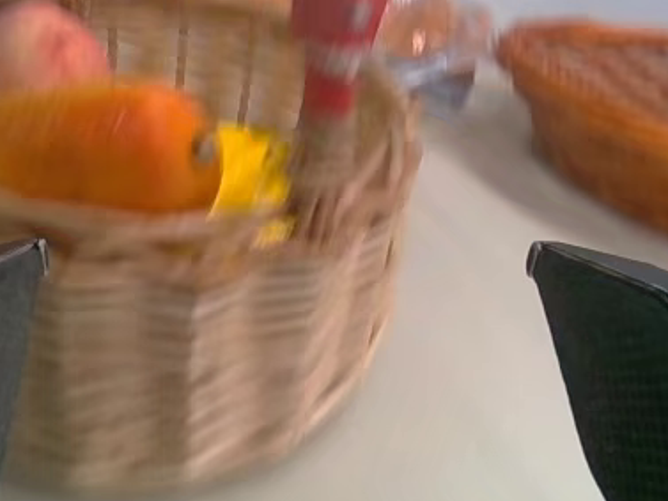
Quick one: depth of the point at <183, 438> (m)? 0.193m.
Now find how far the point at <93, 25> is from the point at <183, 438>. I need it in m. 0.204m.
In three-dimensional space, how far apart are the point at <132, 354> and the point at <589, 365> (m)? 0.113m.
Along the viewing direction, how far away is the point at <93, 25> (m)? 0.306m.
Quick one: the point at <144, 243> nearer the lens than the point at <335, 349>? Yes.
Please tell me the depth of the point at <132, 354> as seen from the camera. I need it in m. 0.170m.
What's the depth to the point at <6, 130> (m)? 0.196m.
